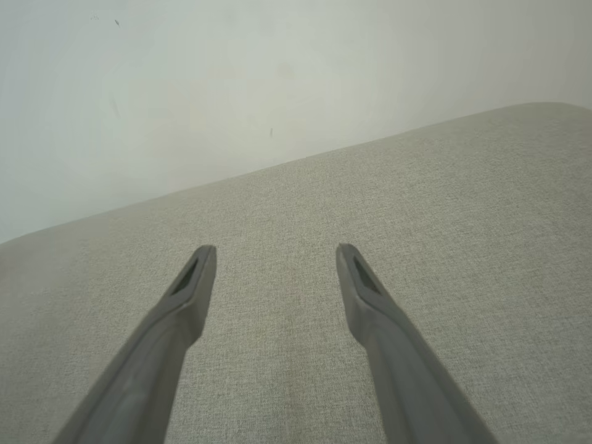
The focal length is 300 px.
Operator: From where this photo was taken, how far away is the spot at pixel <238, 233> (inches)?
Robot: 12
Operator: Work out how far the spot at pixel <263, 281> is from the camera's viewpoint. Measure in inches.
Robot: 10
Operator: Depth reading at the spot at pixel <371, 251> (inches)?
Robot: 10
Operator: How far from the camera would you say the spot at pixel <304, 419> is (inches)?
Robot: 7
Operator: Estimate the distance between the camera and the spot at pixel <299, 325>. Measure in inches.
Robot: 8
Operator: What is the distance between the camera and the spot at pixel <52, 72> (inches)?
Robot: 19
